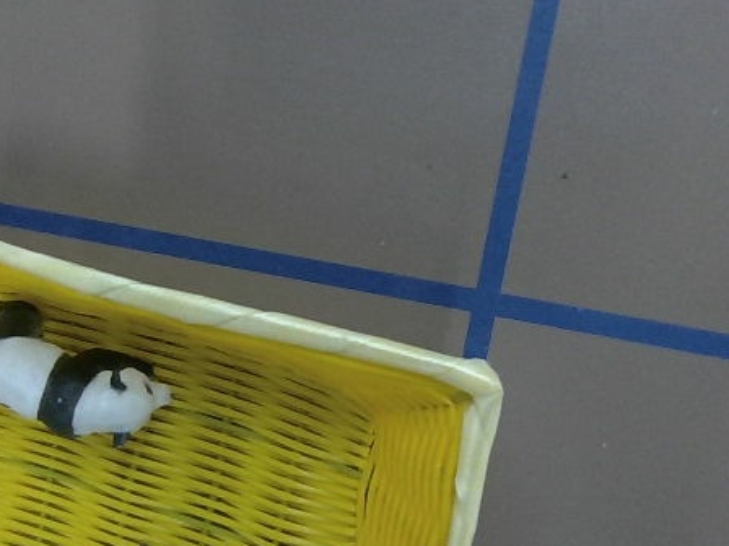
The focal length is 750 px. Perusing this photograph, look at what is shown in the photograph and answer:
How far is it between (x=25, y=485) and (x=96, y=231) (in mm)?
119

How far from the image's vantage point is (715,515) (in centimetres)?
31.6

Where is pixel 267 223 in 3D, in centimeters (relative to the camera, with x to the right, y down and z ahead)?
(-4.2, -2.1, 32.3)

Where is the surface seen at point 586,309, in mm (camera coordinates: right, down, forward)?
(91, 15, 317)

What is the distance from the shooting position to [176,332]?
31.5 cm

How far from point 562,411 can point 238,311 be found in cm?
14.8

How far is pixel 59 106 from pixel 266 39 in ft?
0.32

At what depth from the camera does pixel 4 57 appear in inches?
12.89

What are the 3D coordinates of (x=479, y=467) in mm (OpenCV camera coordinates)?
(37, 64, 246)

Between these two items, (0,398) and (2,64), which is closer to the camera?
(0,398)

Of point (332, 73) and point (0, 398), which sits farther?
point (332, 73)

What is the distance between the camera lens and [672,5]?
1.030ft

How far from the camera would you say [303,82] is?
32.2 cm

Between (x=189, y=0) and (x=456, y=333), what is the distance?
0.18 m

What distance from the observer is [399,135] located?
0.32 meters

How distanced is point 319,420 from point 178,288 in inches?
3.34

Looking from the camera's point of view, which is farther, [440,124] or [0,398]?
[440,124]

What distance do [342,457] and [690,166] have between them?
18.4cm

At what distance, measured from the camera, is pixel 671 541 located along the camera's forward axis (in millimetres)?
317

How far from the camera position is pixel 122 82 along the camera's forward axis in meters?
0.33

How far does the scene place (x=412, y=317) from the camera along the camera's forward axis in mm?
320
